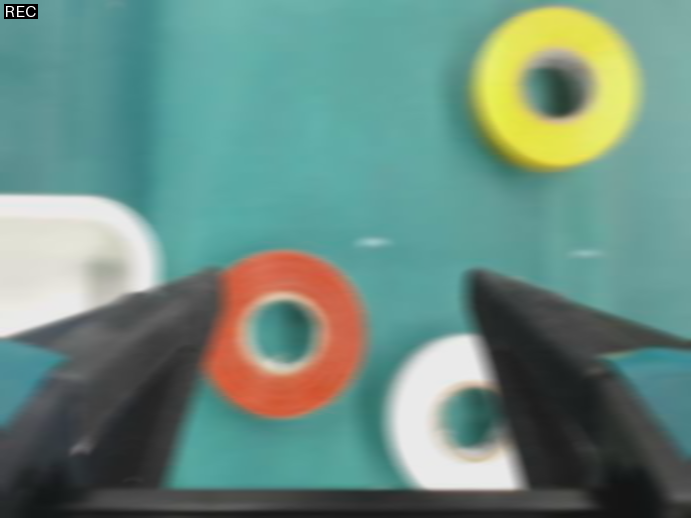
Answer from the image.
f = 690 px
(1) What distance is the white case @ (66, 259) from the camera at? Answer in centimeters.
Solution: 33.3 cm
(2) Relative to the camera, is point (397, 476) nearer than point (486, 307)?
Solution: No
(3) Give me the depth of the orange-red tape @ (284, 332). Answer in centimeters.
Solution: 32.7 cm
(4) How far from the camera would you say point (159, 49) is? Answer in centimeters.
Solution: 34.1 cm
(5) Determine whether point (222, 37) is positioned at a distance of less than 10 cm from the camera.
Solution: No
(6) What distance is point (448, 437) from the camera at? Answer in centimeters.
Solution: 31.6 cm
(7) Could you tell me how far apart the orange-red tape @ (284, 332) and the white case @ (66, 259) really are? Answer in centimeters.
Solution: 11.2 cm
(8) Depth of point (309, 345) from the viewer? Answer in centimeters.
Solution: 32.7 cm
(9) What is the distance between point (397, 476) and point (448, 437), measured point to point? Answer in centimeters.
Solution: 3.2 cm
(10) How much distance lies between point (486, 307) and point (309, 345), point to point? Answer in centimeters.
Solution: 18.6 cm
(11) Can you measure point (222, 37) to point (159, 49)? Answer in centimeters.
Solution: 3.2 cm
